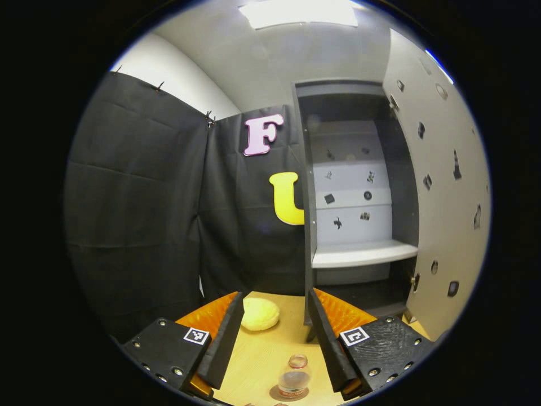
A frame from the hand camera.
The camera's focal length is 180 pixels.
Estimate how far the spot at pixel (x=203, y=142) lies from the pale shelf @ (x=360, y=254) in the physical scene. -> Best guess: 145.6 centimeters.
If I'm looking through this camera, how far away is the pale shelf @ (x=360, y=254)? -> 48.0 centimeters.
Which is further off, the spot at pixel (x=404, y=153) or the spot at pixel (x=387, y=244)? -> The spot at pixel (x=387, y=244) sits farther back.
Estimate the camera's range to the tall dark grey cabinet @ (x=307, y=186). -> Roughly 47.7 centimeters from the viewpoint.
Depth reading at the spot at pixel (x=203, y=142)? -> Approximately 138.3 centimeters.
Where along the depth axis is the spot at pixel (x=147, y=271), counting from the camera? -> 76.6 centimeters.
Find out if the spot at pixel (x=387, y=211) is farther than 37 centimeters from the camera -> yep
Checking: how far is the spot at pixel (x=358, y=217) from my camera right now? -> About 69.8 centimeters from the camera.
